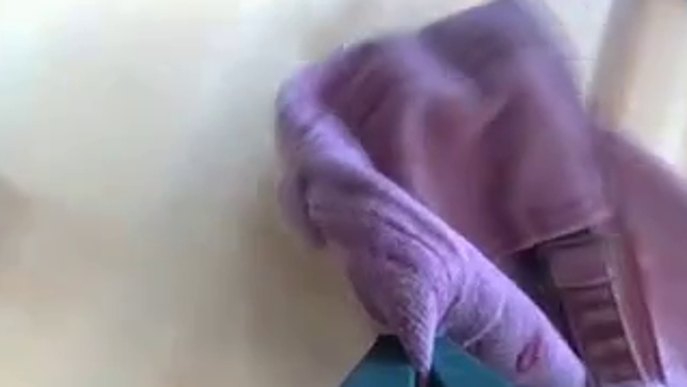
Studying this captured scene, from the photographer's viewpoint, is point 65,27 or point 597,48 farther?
point 597,48

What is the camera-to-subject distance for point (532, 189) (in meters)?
0.179

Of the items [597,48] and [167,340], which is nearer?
[167,340]

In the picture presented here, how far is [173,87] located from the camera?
238 millimetres

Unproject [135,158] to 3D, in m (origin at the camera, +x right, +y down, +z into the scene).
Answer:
(-0.066, -0.011, 0.227)

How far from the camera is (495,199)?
0.584 ft

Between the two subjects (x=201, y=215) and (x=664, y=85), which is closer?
(x=201, y=215)

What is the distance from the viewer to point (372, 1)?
26.5 centimetres

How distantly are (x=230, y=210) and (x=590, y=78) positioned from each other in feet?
0.485

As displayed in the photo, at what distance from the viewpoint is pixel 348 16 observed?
26.1 centimetres

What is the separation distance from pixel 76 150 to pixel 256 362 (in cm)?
8.8

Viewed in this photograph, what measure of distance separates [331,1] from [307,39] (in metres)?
0.019

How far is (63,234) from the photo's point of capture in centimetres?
21.4

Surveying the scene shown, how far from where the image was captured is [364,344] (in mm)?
219

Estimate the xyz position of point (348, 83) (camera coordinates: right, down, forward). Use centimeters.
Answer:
(0.2, -2.8, 18.3)

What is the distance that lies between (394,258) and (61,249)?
0.438ft

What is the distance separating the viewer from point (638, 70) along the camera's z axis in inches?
10.92
